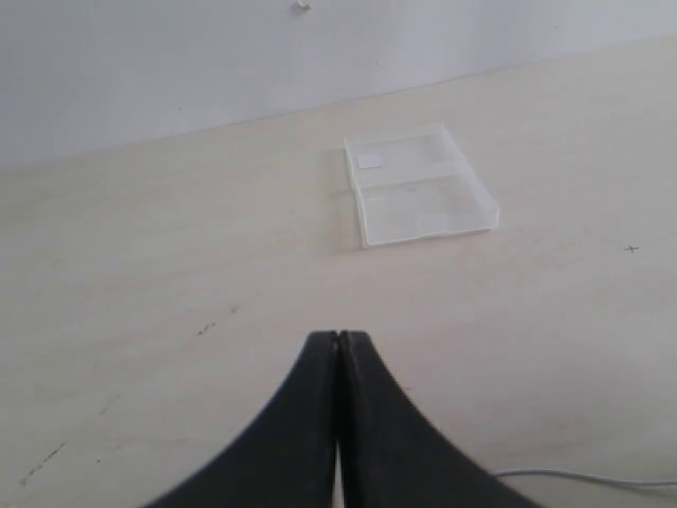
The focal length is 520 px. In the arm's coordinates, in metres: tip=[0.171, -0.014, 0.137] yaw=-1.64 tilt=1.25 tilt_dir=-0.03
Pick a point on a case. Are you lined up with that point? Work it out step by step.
Case: at (418, 196)
Going straight down, the gripper lands: below the picture
Error right in the picture ~ 0.054 m
Error up in the picture ~ 0.320 m
Picture right, in the arm's axes = (cos(yaw), sin(yaw)) = (cos(-1.64), sin(-1.64)) = (-0.069, -0.998)
Picture up, in the arm's axes = (-sin(yaw), cos(yaw)) = (0.998, -0.069)
Move = error right * picture right + error up * picture up = 0.054 * (-0.069, -0.998) + 0.320 * (0.998, -0.069) = (0.316, -0.076) m
Target = tip + move = (0.171, -0.014) + (0.316, -0.076) = (0.487, -0.090) m
Length of the move = sqrt(0.316**2 + (-0.076)**2) = 0.325 m
Lined up (within 0.02 m)? 0.325 >= 0.02, so no
